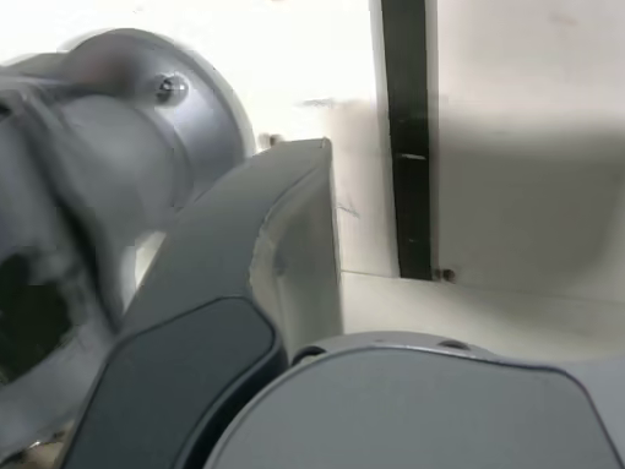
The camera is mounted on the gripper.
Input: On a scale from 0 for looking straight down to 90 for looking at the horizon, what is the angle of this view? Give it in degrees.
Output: 43
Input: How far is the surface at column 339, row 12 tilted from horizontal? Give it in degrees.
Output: 0
